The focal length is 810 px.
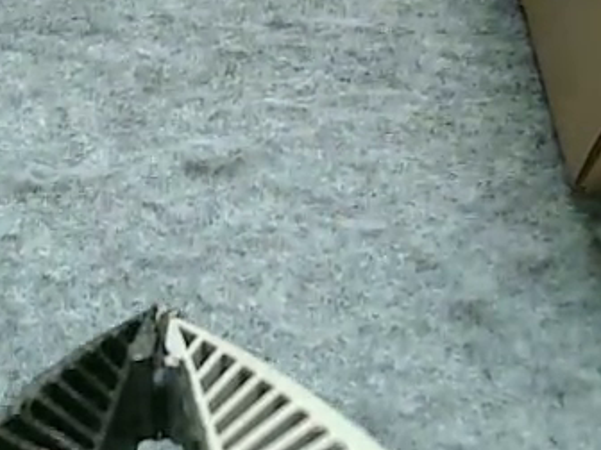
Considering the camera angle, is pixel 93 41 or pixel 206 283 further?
pixel 93 41

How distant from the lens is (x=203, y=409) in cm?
10.0

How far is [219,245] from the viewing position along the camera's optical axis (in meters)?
0.18

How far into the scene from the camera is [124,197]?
0.612 ft

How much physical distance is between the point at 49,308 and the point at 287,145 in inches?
2.61

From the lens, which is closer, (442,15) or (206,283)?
(206,283)

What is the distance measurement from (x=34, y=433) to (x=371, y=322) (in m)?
0.09

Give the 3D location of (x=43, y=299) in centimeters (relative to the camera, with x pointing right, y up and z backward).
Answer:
(-5.8, -1.7, -17.7)

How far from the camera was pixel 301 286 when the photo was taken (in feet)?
0.58

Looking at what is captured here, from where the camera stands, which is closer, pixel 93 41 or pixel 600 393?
pixel 600 393

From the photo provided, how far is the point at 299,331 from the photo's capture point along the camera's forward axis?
172mm

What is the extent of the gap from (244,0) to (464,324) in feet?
0.32

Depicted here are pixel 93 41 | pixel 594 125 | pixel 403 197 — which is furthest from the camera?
pixel 93 41

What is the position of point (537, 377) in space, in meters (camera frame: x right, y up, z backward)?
(0.046, -0.030, -0.166)

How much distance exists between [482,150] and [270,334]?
0.207ft

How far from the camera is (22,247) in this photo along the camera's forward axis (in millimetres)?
183

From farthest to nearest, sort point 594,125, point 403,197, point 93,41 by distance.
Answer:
point 93,41 > point 403,197 > point 594,125

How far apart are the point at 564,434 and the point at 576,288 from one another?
0.098ft

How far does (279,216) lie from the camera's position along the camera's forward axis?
0.599ft

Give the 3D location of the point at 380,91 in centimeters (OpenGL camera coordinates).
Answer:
(1.9, 3.2, -19.4)

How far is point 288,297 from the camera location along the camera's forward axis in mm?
175

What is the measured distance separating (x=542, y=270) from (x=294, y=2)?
0.293 feet

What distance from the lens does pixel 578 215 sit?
17.9cm
